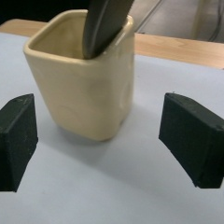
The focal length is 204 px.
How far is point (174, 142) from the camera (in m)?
0.095
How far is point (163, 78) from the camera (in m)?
0.286
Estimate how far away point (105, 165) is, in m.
0.212
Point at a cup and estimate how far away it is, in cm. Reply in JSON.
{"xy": [85, 88], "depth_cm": 16.2}
